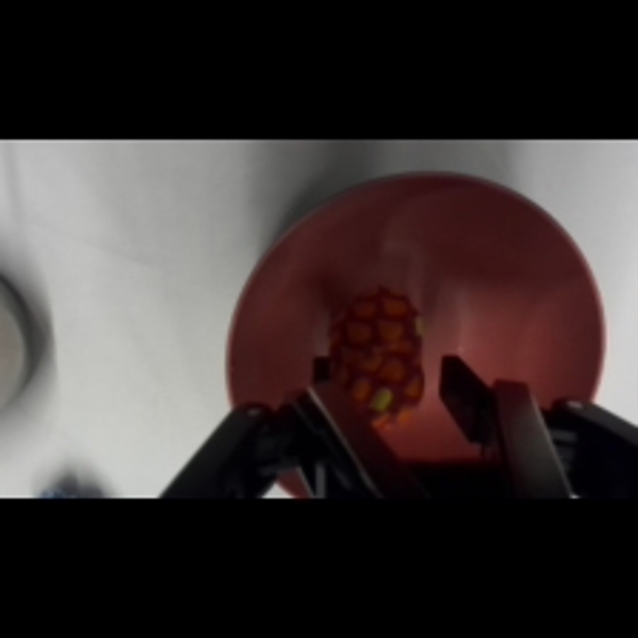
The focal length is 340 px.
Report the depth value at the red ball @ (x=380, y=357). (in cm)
Roughly 12.8cm.

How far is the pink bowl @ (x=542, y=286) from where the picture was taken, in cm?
Roughly 17.6cm from the viewpoint.

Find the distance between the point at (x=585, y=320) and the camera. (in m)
It's 0.166m away.

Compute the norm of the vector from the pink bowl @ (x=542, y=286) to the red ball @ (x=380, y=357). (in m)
Around 0.108m.

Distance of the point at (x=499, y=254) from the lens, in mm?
Approximately 183mm.

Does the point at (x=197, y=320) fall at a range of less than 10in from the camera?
yes

